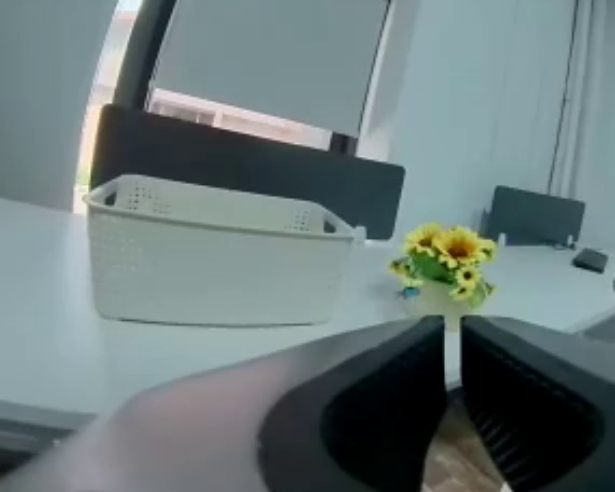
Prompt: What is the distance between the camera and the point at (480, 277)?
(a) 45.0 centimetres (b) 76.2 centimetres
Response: (a)

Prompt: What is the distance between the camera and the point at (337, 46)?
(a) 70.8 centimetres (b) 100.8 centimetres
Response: (b)

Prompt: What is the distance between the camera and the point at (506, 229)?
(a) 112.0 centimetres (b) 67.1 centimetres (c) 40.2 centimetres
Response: (a)

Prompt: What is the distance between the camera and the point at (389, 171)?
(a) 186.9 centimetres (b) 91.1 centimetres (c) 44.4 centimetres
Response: (b)

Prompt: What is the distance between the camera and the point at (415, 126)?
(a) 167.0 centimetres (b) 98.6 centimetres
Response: (b)

